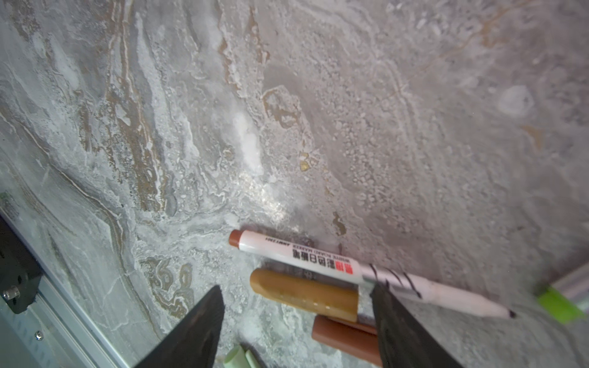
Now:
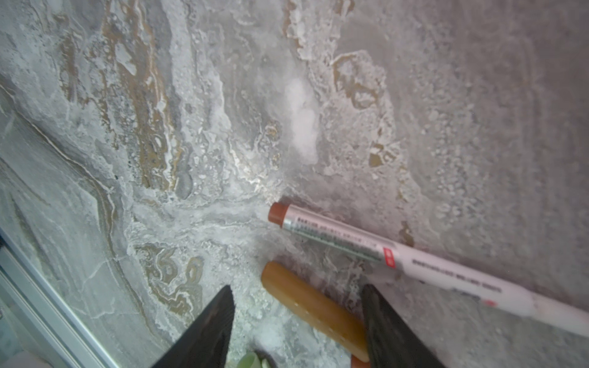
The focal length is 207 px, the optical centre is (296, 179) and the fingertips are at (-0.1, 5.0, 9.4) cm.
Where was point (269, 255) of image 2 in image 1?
[240, 255]
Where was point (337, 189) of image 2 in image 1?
[281, 192]
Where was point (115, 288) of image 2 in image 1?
[127, 300]
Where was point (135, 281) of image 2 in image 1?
[142, 292]
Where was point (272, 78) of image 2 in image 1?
[223, 114]
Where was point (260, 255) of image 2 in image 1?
[233, 255]
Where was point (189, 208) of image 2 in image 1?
[177, 223]
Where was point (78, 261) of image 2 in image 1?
[99, 280]
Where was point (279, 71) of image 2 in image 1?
[227, 108]
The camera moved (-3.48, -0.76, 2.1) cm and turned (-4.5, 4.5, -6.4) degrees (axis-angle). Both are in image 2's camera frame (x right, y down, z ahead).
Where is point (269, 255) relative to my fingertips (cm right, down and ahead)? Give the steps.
Match in image 1: (240, 255)
Lens distortion: small
With the camera's turn undone = (240, 255) rotated by (4.5, -4.5, 6.4) degrees = (216, 231)
Disparity in x = 216 − 269 = -53 px
Pixels from centre = 216 − 296 = -80 px
Depth = (focal length × move right − pixels from centre × move ahead) / disparity = (207 × (-3.48) − (-80) × 2.1) / (-53) = (-720.36 − (-168)) / (-53) = -552.36 / (-53) = 10.4 cm
Right of the camera ≈ -1.3 cm
Down from the camera ≈ 3.6 cm
Offset = (right, down, depth) − fingertips = (-1.3, 3.6, 10.4) − (-0.1, 5.0, 9.4) = (-1.2, -1.4, 1.0) cm
Would closing now pinch that exact spot? no
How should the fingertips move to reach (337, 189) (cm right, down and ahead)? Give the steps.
Match in image 1: (281, 192)
Lens distortion: small
With the camera's turn undone = (281, 192) rotated by (4.5, -4.5, 6.4) degrees = (264, 173)
Disparity in x = 264 − 337 = -73 px
Pixels from centre = 264 − 296 = -32 px
Depth = (focal length × move right − pixels from centre × move ahead) / disparity = (207 × (-3.48) − (-32) × 2.1) / (-73) = (-720.36 − (-67.2)) / (-73) = -653.16 / (-73) = 8.9 cm
Right of the camera = (x − centre x) × depth / focal length = (337 − 296) × 8.9 / 207 = 1.8 cm
Down from the camera = (y − centre y) × depth / focal length = (189 − 179) × 8.9 / 207 = 0.4 cm
Offset = (right, down, depth) − fingertips = (1.8, 0.4, 8.9) − (-0.1, 5.0, 9.4) = (1.9, -4.6, -0.5) cm
Would closing now pinch that exact spot? no
